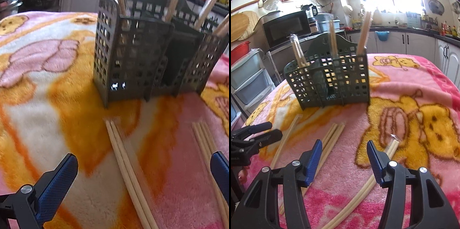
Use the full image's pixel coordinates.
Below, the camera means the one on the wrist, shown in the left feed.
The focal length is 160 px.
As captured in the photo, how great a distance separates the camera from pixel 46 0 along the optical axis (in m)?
1.02

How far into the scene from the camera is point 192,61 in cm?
19.4

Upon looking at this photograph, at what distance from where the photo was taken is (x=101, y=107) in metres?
0.20

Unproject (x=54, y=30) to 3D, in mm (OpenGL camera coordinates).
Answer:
(-163, 212, -358)

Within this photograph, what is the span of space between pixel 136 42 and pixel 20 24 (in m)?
0.45

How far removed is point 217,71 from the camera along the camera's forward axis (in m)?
0.30

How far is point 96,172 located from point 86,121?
0.06m

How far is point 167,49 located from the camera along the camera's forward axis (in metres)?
0.19

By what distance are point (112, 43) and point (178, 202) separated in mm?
158

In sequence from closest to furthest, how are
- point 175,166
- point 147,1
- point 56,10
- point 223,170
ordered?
point 223,170, point 175,166, point 147,1, point 56,10

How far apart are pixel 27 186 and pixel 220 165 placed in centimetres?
11.4

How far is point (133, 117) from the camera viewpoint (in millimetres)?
191

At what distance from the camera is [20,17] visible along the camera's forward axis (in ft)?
1.34

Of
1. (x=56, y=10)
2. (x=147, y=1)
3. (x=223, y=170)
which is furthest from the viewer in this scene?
(x=56, y=10)

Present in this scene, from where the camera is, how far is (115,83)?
179mm

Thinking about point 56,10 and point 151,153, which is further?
point 56,10

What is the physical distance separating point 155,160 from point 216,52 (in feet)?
0.59

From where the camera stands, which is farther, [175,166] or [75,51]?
[75,51]

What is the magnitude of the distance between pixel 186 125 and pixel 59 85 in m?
0.18

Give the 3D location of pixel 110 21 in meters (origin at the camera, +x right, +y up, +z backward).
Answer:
(-0.007, 0.090, -0.140)

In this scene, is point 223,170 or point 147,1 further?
point 147,1

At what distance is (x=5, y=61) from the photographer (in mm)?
240

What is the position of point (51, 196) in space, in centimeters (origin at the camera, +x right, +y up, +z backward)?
(-3.6, -4.4, -7.5)
